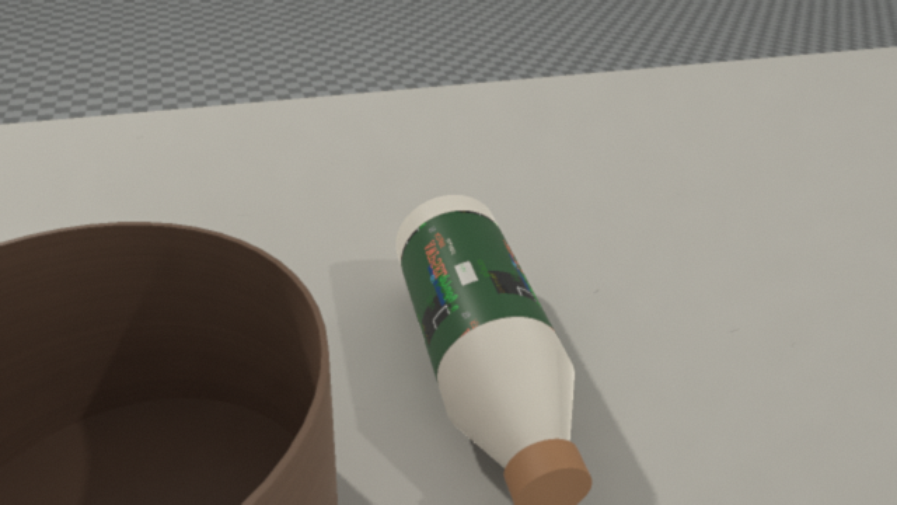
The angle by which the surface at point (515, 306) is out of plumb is 77 deg.
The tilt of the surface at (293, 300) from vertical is 0 deg.
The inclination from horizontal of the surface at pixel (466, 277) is 19 deg.
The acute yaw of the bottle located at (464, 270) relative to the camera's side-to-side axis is 76 deg.
